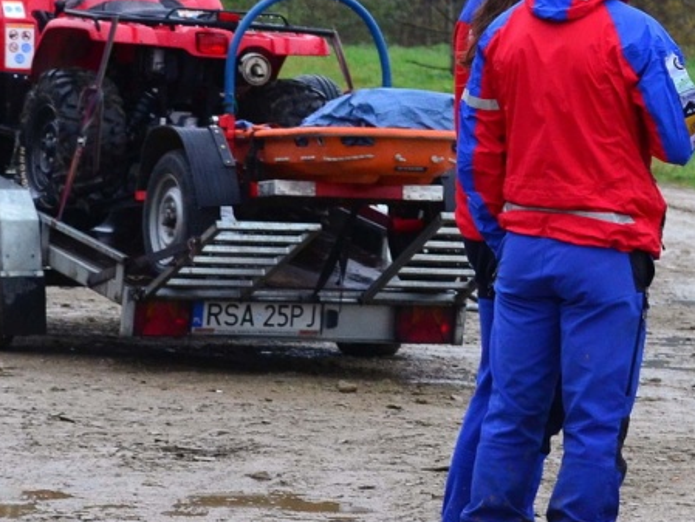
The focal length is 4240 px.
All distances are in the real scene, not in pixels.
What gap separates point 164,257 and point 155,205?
503 mm

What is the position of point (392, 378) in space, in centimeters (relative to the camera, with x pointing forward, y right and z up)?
(2074, 22, -58)

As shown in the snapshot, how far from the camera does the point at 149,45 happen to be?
815 inches

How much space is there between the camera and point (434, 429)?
17363 mm

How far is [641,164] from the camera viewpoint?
1059 cm

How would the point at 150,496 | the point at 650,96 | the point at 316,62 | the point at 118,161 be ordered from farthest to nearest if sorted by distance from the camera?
the point at 316,62 > the point at 118,161 > the point at 150,496 > the point at 650,96

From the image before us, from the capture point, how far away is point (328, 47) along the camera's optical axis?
2106 cm

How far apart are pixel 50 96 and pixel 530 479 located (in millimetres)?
10411

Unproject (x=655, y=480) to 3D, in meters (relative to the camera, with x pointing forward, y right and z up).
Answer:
(15.23, 1.11, -0.79)

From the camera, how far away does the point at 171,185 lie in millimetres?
19263

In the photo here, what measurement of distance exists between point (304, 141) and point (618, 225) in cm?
797

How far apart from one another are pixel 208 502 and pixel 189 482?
26.7 inches

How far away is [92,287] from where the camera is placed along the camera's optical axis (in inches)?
786

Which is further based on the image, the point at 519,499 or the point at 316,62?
the point at 316,62

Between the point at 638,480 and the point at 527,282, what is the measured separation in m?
4.73

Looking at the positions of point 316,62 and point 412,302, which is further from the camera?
point 316,62

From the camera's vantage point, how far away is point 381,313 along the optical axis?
1996cm

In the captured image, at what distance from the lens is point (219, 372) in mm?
20628

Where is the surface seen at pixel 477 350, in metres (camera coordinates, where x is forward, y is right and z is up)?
(23.06, 0.71, -0.49)

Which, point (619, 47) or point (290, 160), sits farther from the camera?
point (290, 160)

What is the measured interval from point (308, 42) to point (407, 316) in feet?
5.34

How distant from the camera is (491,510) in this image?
10.8m

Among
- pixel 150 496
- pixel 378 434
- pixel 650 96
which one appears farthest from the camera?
pixel 378 434
